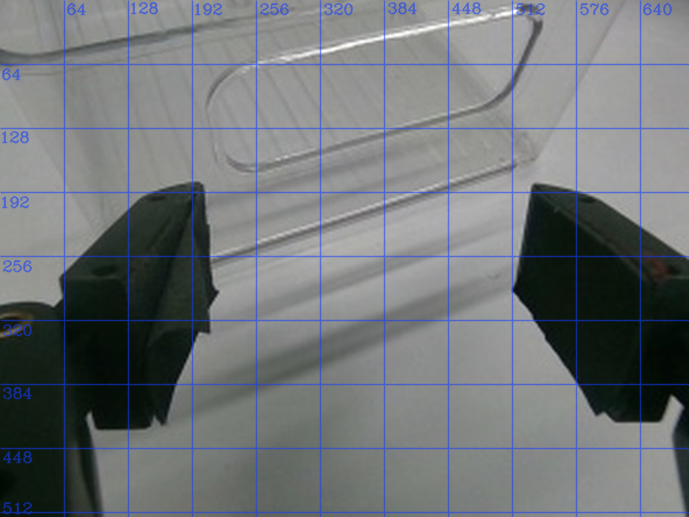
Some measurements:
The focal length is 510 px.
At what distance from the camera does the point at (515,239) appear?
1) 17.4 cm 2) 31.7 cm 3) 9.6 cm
1
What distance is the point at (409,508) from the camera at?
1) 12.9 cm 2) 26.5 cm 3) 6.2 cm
1
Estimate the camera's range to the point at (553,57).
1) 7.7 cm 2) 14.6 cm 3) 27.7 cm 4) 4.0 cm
2
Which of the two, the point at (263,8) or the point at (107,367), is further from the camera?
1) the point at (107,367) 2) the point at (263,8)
2
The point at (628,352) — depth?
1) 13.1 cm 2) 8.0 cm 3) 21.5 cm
2
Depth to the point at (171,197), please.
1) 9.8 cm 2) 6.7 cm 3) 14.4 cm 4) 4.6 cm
1
